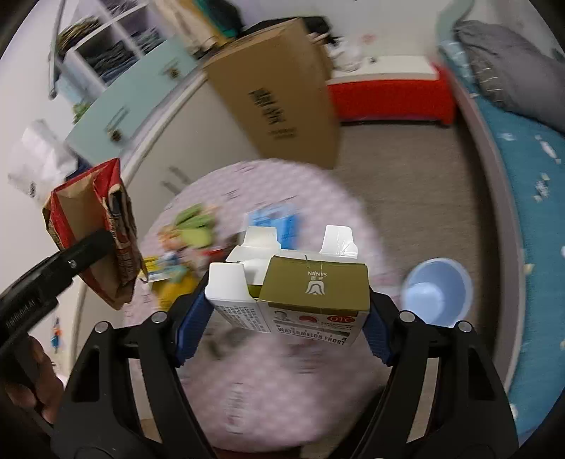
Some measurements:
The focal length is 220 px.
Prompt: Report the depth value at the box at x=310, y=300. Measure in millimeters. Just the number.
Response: 84

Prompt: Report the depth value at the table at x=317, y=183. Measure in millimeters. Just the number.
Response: 355

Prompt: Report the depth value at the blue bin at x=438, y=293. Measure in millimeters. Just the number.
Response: 688

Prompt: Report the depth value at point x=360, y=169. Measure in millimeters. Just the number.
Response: 1185

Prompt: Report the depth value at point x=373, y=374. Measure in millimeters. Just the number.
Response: 193

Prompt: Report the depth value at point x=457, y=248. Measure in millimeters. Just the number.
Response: 769

